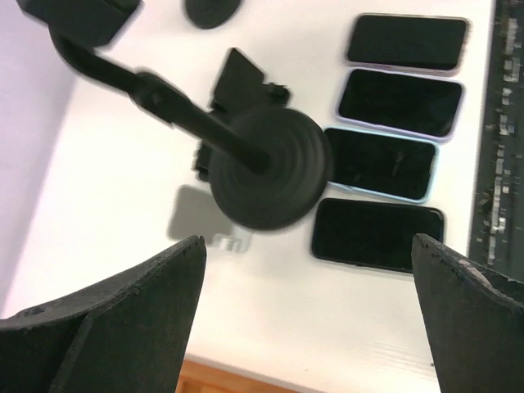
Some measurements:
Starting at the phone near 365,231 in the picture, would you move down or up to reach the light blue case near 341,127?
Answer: up
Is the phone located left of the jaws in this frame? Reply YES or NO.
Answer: NO
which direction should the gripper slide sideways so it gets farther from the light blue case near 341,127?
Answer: left
